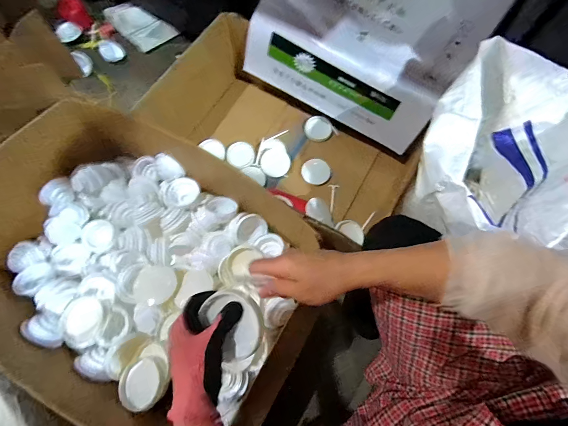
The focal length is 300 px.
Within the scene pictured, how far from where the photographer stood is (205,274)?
0.695m

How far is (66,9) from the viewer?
1177mm

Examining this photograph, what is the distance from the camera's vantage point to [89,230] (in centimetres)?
77.9

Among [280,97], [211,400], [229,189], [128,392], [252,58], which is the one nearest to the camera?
[211,400]

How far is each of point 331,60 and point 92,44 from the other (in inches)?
38.51

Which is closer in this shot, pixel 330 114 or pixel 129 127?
pixel 129 127

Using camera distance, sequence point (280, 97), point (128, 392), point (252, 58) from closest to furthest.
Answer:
point (128, 392) < point (252, 58) < point (280, 97)

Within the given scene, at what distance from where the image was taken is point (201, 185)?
30.01 inches

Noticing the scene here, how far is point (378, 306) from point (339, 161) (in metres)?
0.604

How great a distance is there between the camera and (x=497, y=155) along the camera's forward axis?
678 mm

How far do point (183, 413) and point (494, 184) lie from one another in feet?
2.534

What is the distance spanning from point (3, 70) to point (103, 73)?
0.299 meters

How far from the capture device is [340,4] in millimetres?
831

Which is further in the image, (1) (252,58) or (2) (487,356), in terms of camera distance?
(1) (252,58)

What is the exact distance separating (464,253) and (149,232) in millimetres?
687

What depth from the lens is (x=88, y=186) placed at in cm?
78.2

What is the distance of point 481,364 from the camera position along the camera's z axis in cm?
40.2

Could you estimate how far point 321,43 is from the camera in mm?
848

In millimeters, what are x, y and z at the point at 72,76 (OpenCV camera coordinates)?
(-800, -517, 1146)

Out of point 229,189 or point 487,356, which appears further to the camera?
point 229,189

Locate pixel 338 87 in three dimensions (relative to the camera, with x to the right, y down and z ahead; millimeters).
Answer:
(158, -361, 876)

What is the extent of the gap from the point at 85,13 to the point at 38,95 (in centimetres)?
39.7

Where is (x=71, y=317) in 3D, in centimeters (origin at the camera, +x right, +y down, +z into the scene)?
(-43.5, 21.5, 62.3)
